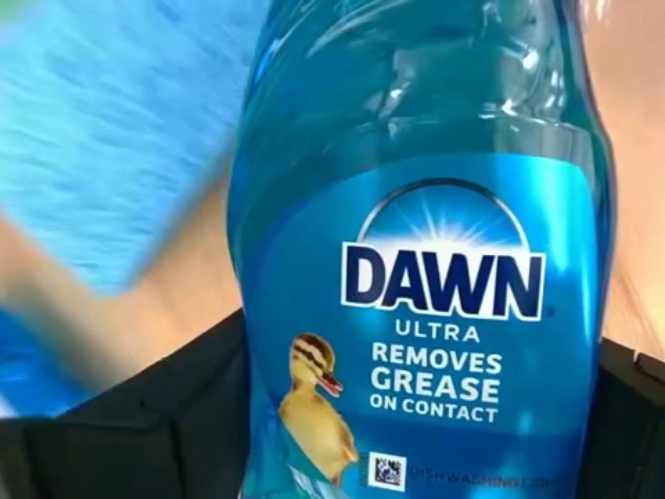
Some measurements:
Which has more distance from the camera: the surface at 430,445 or the surface at 169,86?
Answer: surface at 169,86
Note to self: check how much farther the surface at 96,236 is from the camera than the surface at 431,477. (Unit: m) No need to be exact.
Answer: 0.10
The surface at 316,54 — depth in m? No need to be exact.
Answer: 0.08
The surface at 388,465: more than 0.1 m from the lens or not? Return a boolean.
Answer: false
Give me the depth of the surface at 449,168. (Unit: m) No need to be exact.
Answer: 0.06
Between the surface at 169,86 and the surface at 431,477, what's the distance in m? No need to be exact.
Answer: 0.14
